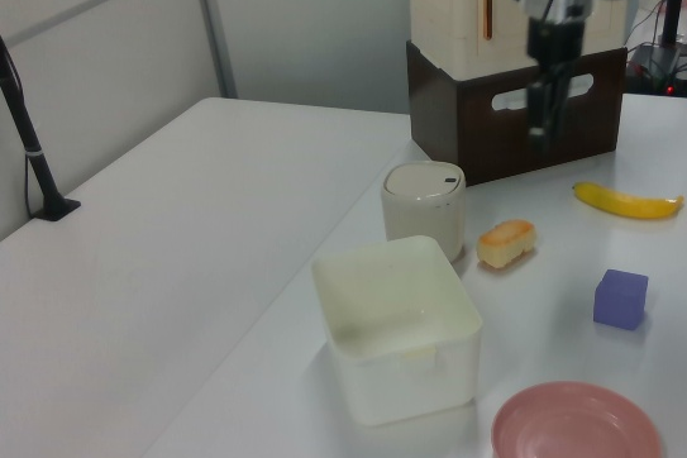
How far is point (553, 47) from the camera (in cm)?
99.8
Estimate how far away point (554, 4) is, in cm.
96.1
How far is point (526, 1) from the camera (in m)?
0.991
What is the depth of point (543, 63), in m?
1.013
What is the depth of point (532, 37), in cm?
101.0
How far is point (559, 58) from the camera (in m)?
1.005
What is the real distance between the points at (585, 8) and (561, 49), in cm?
5.7
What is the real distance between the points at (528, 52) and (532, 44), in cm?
1.5
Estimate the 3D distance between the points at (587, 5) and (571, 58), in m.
0.068
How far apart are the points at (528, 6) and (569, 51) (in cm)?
7.8
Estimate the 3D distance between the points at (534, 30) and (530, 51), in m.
0.028
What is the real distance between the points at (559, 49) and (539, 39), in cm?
2.9
